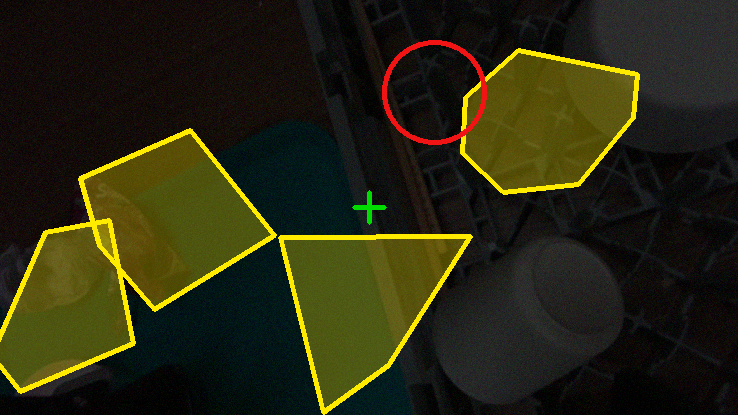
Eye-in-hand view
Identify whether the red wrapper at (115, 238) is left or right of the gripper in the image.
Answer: Left
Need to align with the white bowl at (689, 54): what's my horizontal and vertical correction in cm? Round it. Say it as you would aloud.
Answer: Thirteen centimetres to the right; six centimetres up
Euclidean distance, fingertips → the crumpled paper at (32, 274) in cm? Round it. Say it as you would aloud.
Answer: Forty-three centimetres
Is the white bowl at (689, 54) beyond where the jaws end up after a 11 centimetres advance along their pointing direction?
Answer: Yes
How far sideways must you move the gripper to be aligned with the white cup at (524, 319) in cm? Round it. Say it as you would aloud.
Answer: Five centimetres to the right
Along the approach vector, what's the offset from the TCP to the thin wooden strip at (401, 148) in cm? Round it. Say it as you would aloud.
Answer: Twenty-four centimetres
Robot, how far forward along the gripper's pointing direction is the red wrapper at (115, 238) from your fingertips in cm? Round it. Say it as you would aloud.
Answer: Twenty-seven centimetres
